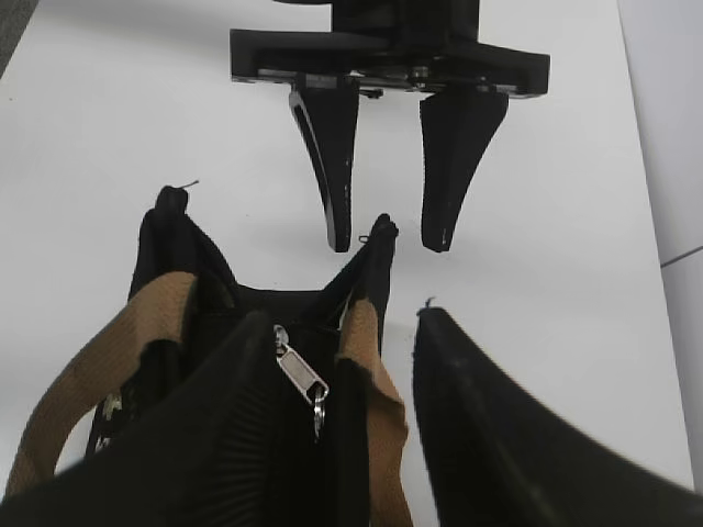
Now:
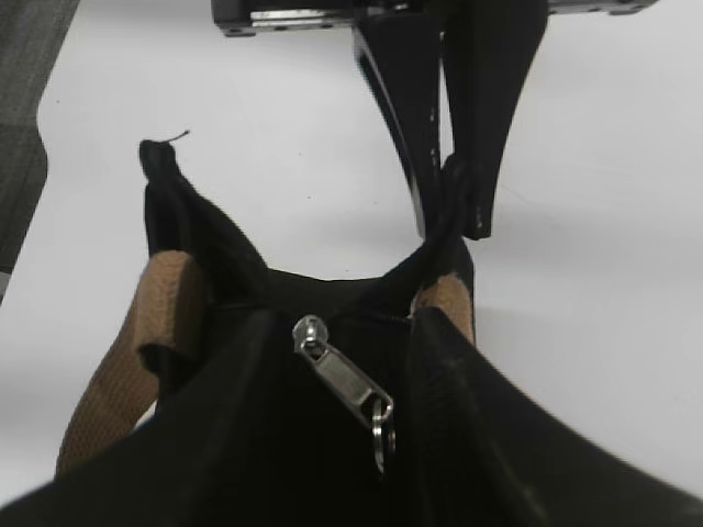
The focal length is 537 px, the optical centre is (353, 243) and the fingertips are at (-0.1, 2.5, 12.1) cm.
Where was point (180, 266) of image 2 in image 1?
[189, 283]
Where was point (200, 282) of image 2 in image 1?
[194, 296]
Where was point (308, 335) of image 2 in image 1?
[276, 339]
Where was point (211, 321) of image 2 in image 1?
[200, 324]
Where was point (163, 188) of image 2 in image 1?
[171, 222]
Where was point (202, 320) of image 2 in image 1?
[194, 323]
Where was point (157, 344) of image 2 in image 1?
[170, 340]
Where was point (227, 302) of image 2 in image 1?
[209, 311]
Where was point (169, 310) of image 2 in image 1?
[179, 315]
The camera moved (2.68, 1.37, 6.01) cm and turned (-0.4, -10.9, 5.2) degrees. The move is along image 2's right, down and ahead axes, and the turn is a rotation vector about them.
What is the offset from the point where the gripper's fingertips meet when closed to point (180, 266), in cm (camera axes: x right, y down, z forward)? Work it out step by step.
Same point in image 1: (189, 283)
Lens distortion: small
Corrected for the turn = (189, 283) rotated by (0.4, 10.9, -5.2) degrees = (300, 287)
Shift in x = 300 - 180 = 120 px
Pixels from centre = 300 - 353 = -53 px
Depth = (focal length × move right - pixels from centre × move ahead) / shift = (537 × 2.68 - (-53) × 6.01) / 120 = (1439.16 - (-318.53)) / 120 = 1757.69 / 120 = 14.6 cm
Right of the camera = (x - centre x) × depth / focal length = (180 - 353) × 14.6 / 537 = -4.7 cm
Down from the camera = (y - centre y) × depth / focal length = (266 - 243) × 14.6 / 537 = 0.6 cm
Offset = (right, down, depth) - fingertips = (-4.7, 0.6, 14.6) - (-0.1, 2.5, 12.1) = (-4.6, -1.9, 2.5) cm
Would closing now pinch that exact spot? no
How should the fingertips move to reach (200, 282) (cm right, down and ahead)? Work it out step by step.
Same point in image 1: (194, 296)
Lens distortion: small
Corrected for the turn = (194, 296) rotated by (0.4, 10.9, -5.2) degrees = (305, 300)
Shift in x = 305 - 200 = 105 px
Pixels from centre = 305 - 353 = -48 px
Depth = (focal length × move right - pixels from centre × move ahead) / shift = (537 × 2.68 - (-48) × 6.01) / 105 = (1439.16 - (-288.48)) / 105 = 1727.64 / 105 = 16.5 cm
Right of the camera = (x - centre x) × depth / focal length = (200 - 353) × 16.5 / 537 = -4.7 cm
Down from the camera = (y - centre y) × depth / focal length = (282 - 243) × 16.5 / 537 = 1.2 cm
Offset = (right, down, depth) - fingertips = (-4.7, 1.2, 16.5) - (-0.1, 2.5, 12.1) = (-4.6, -1.3, 4.4) cm
Would closing now pinch that exact spot? no
